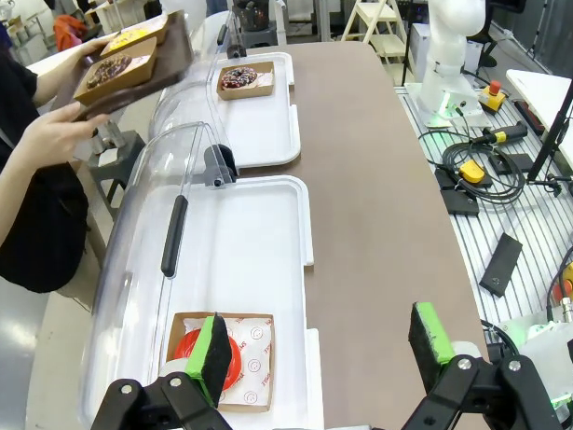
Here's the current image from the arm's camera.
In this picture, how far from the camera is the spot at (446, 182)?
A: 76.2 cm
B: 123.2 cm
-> A: 76.2 cm
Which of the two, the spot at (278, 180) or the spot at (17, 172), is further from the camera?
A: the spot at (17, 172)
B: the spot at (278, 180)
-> B: the spot at (278, 180)
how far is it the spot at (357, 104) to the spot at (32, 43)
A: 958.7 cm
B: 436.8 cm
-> B: 436.8 cm
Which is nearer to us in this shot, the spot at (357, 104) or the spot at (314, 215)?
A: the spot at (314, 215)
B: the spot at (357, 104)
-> A: the spot at (314, 215)
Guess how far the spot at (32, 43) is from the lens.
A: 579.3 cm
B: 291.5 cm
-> B: 291.5 cm
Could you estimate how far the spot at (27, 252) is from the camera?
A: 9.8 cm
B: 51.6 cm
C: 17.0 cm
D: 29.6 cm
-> B: 51.6 cm
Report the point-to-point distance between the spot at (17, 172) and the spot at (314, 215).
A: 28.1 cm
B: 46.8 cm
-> B: 46.8 cm
